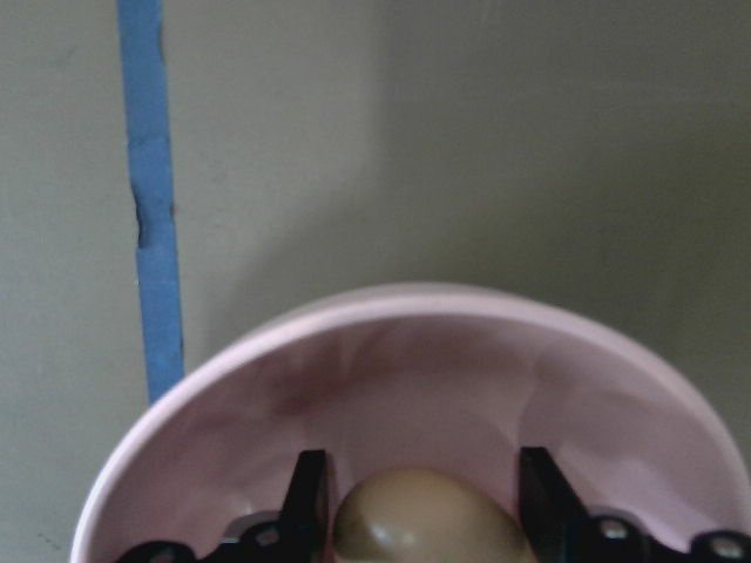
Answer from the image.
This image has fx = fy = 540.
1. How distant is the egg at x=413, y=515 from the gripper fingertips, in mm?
27 mm in a straight line.
